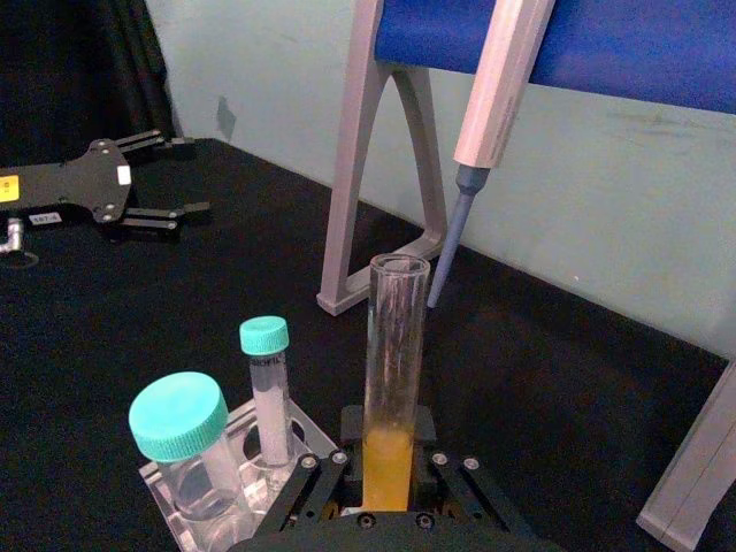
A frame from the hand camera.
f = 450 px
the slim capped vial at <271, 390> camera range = 211 millimeters
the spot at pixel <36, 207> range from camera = 306 millimeters
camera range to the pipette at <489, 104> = 230 millimeters
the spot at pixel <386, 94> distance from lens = 492 millimeters
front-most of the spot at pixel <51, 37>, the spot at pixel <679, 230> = the spot at pixel <679, 230>
